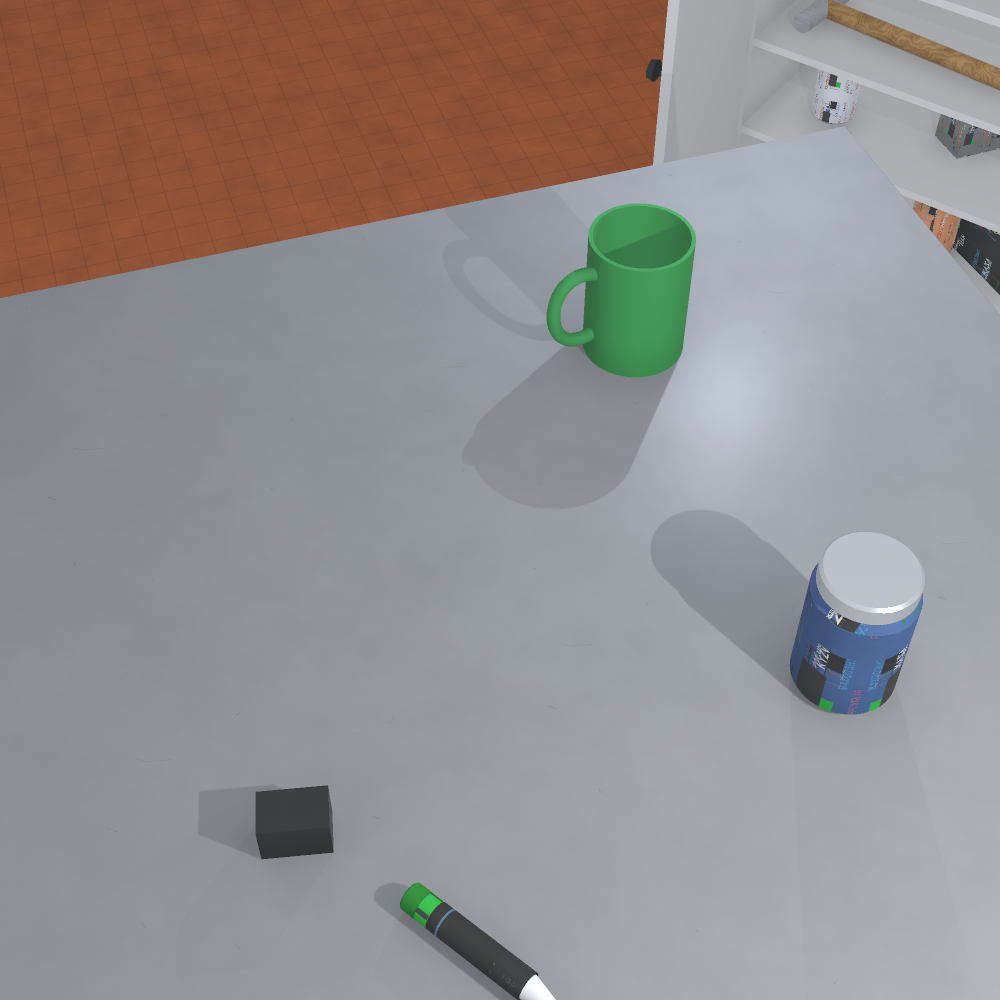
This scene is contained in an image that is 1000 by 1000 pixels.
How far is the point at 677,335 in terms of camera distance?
1.111 meters

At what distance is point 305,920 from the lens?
32.96 inches

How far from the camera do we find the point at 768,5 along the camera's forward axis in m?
2.019

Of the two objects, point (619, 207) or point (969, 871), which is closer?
point (969, 871)

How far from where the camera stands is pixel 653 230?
3.641ft

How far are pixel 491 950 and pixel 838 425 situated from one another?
1.566 feet

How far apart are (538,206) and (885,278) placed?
287 mm

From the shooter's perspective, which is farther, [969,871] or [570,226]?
[570,226]

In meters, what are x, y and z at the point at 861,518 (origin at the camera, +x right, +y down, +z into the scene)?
(0.246, 0.013, 1.032)

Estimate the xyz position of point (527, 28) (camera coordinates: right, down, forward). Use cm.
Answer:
(4.7, -80.0, 257.2)

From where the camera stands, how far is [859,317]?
1167 millimetres

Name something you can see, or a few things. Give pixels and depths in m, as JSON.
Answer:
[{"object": "mug", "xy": [630, 299], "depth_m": 1.067}]

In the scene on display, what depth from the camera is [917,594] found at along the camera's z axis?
85.5 centimetres

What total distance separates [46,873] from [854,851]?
0.458 m

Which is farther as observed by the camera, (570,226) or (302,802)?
(570,226)

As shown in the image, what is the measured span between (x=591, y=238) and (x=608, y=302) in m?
0.047

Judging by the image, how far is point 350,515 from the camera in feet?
3.389

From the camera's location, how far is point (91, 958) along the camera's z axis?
2.698 ft
